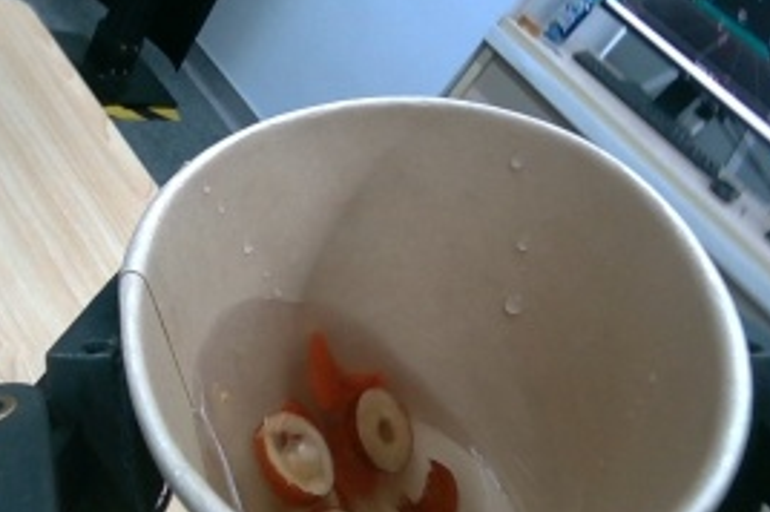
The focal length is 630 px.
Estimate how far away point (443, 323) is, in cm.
12.8
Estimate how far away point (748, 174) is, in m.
1.594
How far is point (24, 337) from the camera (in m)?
0.382
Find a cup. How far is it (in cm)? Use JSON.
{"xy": [532, 271], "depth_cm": 10.8}
